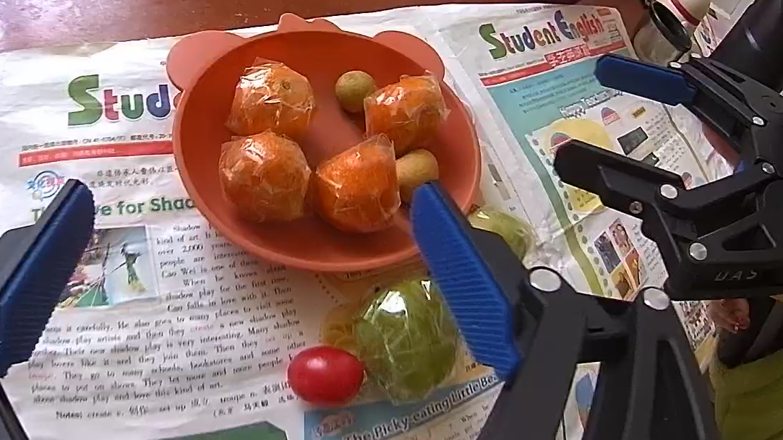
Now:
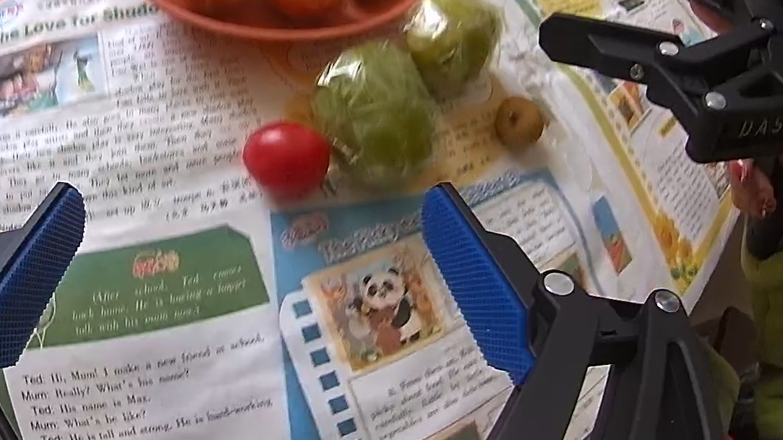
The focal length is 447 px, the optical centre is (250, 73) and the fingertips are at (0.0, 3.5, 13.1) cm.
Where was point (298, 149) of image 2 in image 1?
[337, 375]
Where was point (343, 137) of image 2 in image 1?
[379, 368]
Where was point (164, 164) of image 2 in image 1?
[213, 369]
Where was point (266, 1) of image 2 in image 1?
[318, 215]
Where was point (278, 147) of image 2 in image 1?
[320, 372]
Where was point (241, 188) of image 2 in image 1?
[280, 391]
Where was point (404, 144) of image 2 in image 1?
[431, 376]
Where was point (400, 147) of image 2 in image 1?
[427, 378]
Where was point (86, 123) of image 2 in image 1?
[138, 326]
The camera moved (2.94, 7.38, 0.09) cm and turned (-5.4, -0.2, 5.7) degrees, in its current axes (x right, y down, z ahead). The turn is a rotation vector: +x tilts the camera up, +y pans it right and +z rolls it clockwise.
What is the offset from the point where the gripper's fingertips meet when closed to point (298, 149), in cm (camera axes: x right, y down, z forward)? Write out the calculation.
Same point in image 1: (337, 375)
Lens distortion: too large to triangulate
Depth by eye ≈ 14.8 cm
Right of the camera = (x - centre x) × depth / focal length = (298 - 250) × 14.8 / 447 = 1.6 cm
Down from the camera = (y - centre y) × depth / focal length = (149 - 73) × 14.8 / 447 = 2.5 cm
Offset = (right, down, depth) - fingertips = (1.6, 2.5, 14.8) - (0.0, 3.5, 13.1) = (1.6, -1.0, 1.7) cm
Is that point where the fingertips would close? no
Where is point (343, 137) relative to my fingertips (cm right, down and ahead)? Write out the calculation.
Same point in image 1: (379, 368)
Lens distortion: too large to triangulate
Depth by eye ≈ 14.9 cm
Right of the camera = (x - centre x) × depth / focal length = (343 - 250) × 14.9 / 447 = 3.1 cm
Down from the camera = (y - centre y) × depth / focal length = (137 - 73) × 14.9 / 447 = 2.1 cm
Offset = (right, down, depth) - fingertips = (3.1, 2.1, 14.9) - (0.0, 3.5, 13.1) = (3.1, -1.4, 1.8) cm
Is that point where the fingertips would close? no
